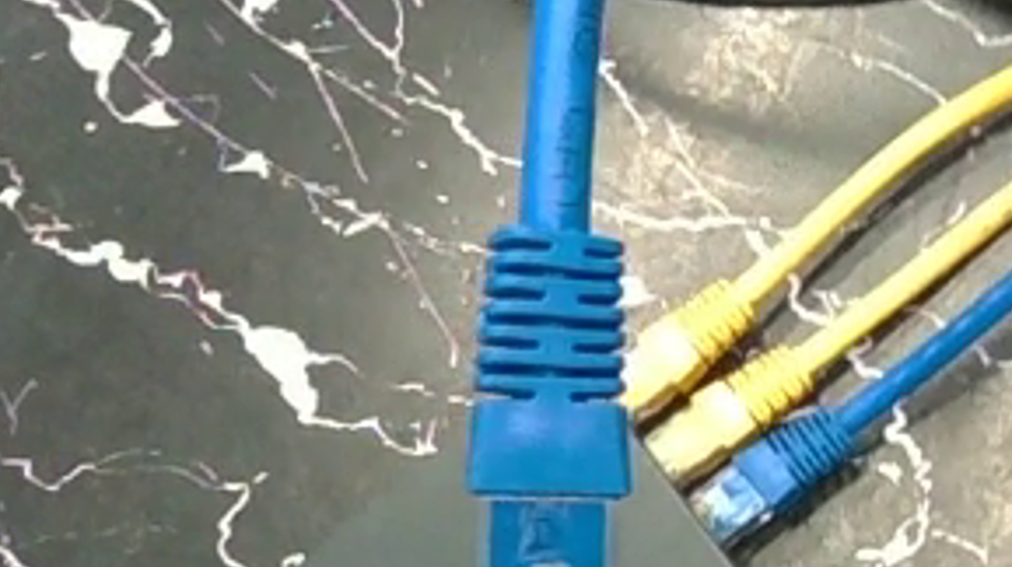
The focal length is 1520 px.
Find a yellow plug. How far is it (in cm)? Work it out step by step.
Location: (740, 404)
Endpoints: (663, 463), (803, 358)
Size in the image = sqrt((803 - 663)**2 + (463 - 358)**2) = 175 px
Actual size ~ 3.5 cm
Distance from the camera = focal length * actual size / size in the image = 1520 * 3.5 / 175 = 30.4 cm
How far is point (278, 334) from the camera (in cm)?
35.9
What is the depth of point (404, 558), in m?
0.308
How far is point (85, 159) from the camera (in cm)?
38.8
